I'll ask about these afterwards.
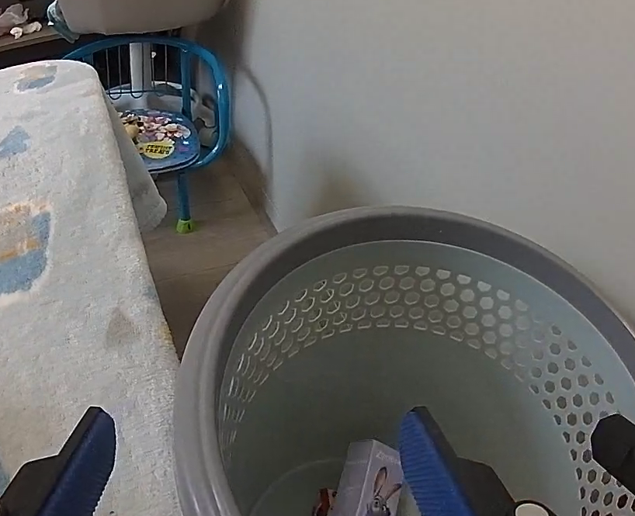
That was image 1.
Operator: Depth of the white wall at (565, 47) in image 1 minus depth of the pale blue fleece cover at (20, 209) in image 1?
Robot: 0.045 m.
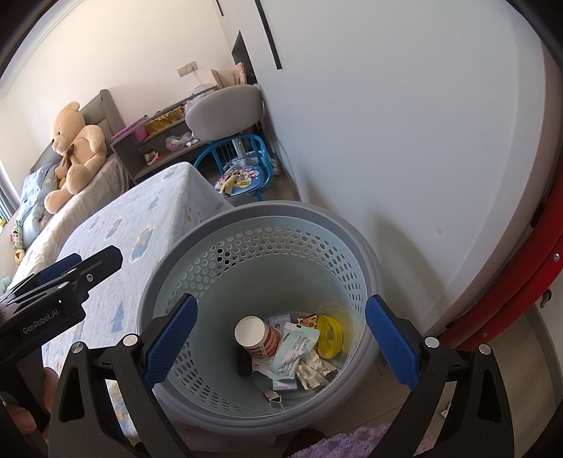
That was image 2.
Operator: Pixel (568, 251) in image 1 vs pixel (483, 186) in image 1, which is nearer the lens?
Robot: Pixel (568, 251) in image 1.
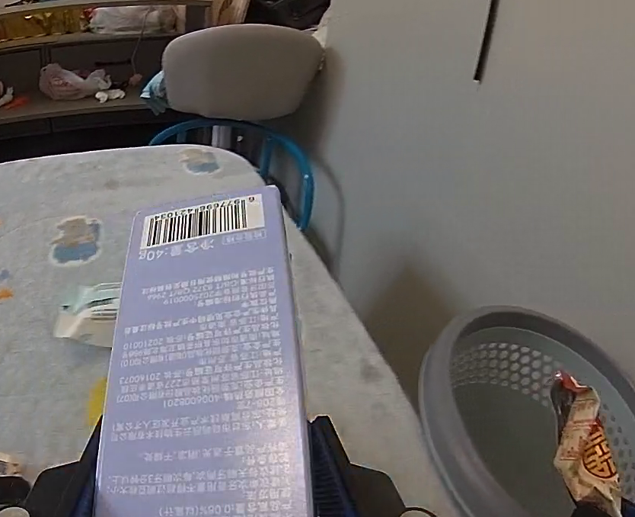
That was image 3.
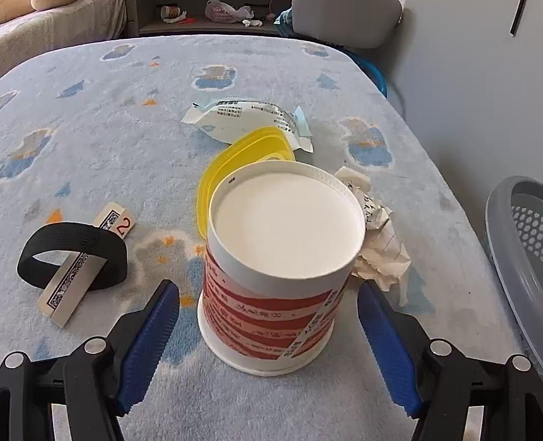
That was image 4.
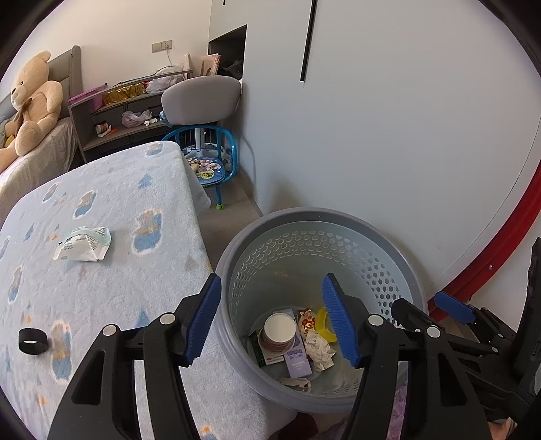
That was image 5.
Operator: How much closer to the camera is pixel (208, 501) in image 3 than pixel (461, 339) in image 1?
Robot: 0.252 m.
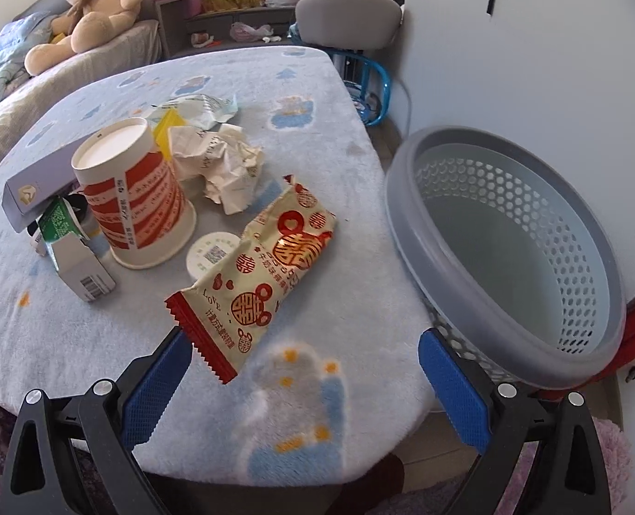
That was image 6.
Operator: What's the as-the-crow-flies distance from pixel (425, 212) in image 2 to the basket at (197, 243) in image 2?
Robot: 0.278 m.
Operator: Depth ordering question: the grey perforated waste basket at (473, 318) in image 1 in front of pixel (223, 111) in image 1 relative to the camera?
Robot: Yes.
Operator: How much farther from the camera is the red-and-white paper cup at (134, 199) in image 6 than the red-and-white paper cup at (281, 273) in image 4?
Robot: 0.048 m.
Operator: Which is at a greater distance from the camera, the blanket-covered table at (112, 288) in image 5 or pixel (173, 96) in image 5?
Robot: Pixel (173, 96) in image 5.
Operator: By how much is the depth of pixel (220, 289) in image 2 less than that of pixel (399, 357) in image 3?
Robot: 0.573 m.
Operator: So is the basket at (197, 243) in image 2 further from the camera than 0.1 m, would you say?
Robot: Yes.
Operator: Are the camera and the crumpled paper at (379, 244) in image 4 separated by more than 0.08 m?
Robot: Yes.
